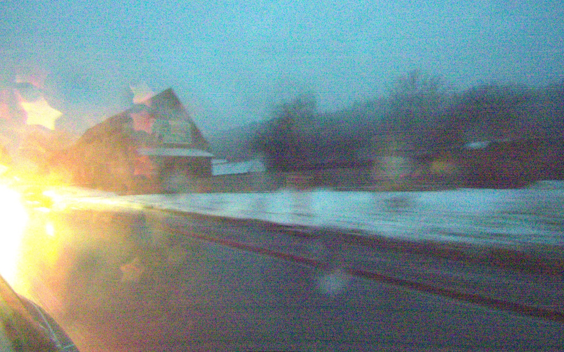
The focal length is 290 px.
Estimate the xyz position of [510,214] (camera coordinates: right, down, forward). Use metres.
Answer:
(5.15, 0.86, 6.49)

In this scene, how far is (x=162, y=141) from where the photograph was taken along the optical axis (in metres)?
33.3

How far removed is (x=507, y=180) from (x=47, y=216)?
23382 millimetres

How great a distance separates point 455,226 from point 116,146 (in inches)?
1405

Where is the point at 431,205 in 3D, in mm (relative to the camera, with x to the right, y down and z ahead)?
(4716, 910, 8985)

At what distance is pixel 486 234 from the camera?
526 cm

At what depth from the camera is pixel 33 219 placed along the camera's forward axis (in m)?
12.2

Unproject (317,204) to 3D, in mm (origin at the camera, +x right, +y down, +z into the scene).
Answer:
(1397, 1006, 10160)

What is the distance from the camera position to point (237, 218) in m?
8.82

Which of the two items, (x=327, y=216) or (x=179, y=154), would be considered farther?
(x=179, y=154)

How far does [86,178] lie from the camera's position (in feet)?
135

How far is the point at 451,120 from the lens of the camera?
29550 mm

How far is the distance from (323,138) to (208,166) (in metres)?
14.4

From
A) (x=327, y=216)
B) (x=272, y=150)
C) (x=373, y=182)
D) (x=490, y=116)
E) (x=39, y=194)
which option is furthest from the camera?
(x=490, y=116)

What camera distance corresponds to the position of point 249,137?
3248 centimetres

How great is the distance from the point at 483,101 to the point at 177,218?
3255cm

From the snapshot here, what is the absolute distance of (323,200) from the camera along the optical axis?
12079 mm

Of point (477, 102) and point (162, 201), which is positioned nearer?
point (162, 201)

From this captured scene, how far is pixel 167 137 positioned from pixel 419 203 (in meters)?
30.1

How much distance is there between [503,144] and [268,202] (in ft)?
109

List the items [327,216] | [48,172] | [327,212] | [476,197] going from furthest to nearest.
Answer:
[48,172]
[476,197]
[327,212]
[327,216]

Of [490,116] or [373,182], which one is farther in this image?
[490,116]

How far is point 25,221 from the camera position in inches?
444
